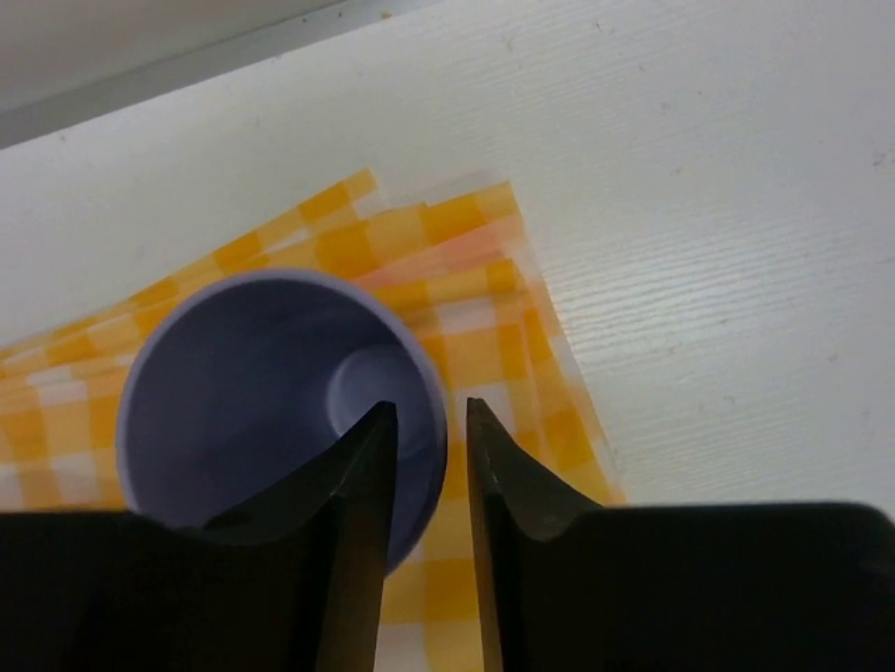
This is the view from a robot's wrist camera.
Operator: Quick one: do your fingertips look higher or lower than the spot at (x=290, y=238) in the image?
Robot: lower
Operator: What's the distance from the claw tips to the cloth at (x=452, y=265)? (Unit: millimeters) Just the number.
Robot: 112
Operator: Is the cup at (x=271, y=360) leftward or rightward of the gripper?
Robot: left
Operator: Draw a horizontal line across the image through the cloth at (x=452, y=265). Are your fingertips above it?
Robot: no
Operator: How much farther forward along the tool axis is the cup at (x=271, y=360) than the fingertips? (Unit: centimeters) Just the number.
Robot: 3.4
